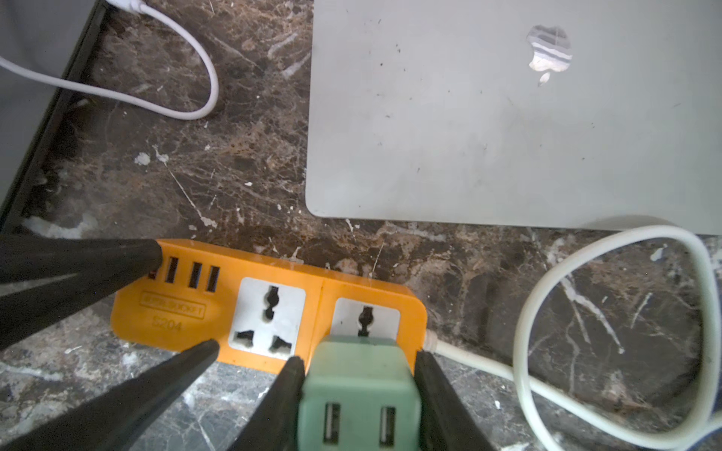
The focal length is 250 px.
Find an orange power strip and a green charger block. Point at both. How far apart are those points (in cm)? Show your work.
Orange power strip: at (267, 306), depth: about 12.7 cm
Green charger block: at (359, 407), depth: about 8.0 cm
Offset in the image plane: about 4.9 cm
Depth offset = 12.7 - 8.0 = 4.7 cm
Straight-line distance = sqrt(offset in the image plane^2 + depth offset^2) = sqrt(4.9^2 + 4.7^2) = 6.8 cm
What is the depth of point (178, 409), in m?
0.157
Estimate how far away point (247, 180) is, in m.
0.164
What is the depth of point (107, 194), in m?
0.159
